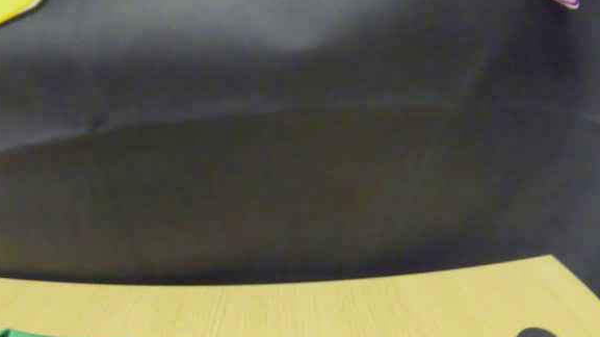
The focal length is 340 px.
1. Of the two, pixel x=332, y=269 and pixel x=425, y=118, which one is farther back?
pixel x=332, y=269
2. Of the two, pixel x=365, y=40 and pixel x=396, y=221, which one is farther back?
pixel x=396, y=221
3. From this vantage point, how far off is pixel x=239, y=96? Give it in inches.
10.4
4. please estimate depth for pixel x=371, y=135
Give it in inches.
11.2
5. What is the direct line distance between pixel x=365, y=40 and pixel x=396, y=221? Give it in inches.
7.5
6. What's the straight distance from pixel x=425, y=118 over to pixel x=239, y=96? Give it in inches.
6.4
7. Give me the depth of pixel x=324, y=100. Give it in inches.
10.7
